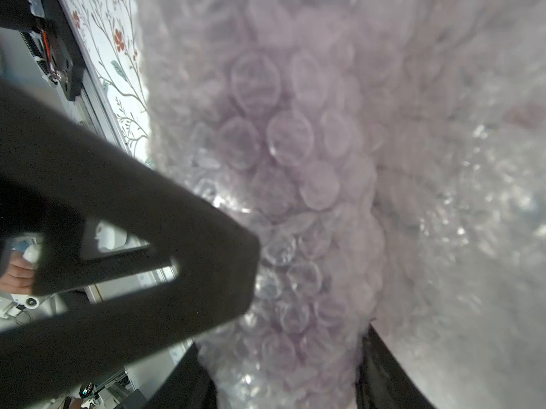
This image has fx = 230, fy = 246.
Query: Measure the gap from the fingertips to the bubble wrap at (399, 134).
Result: 8.3 centimetres
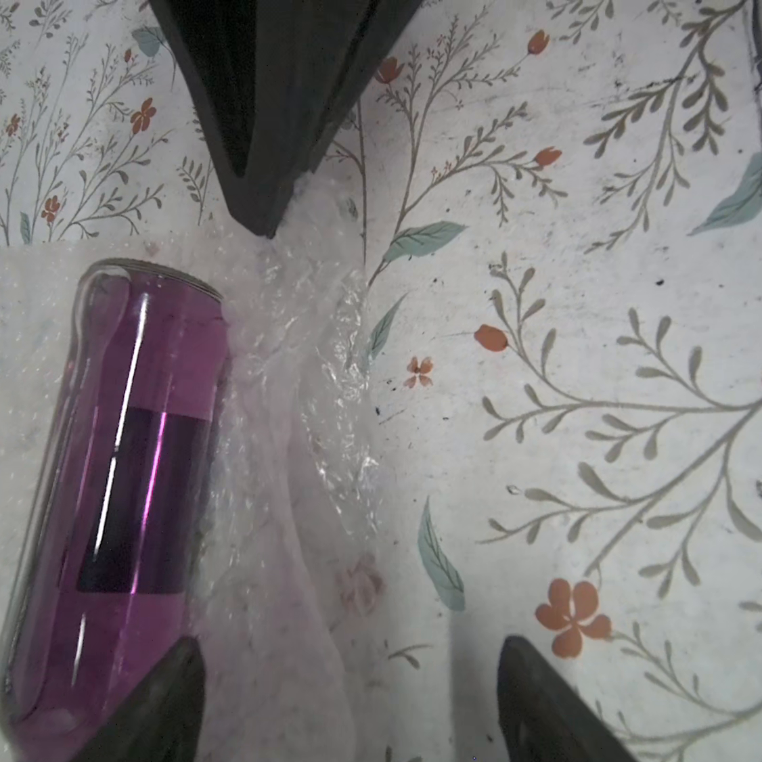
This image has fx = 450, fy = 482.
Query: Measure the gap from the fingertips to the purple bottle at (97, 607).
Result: 9.3 centimetres
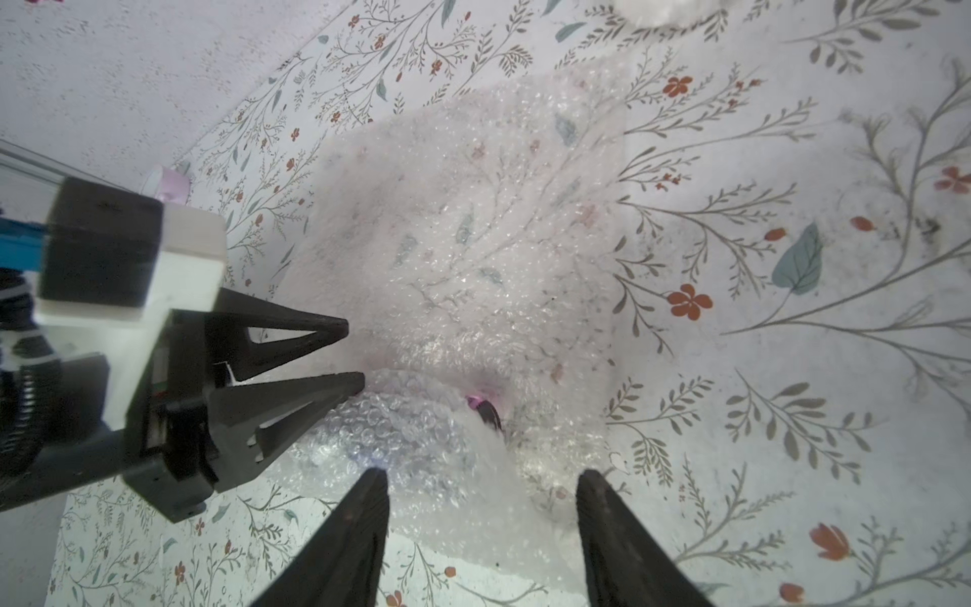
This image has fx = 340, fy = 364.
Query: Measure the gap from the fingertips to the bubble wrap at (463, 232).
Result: 19.3 centimetres
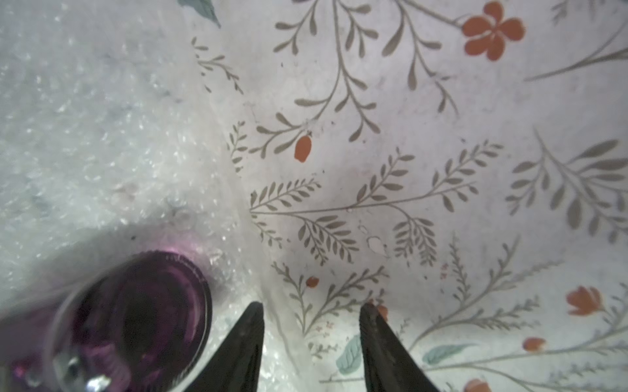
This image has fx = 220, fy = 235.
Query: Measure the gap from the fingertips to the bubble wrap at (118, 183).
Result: 12.1 centimetres
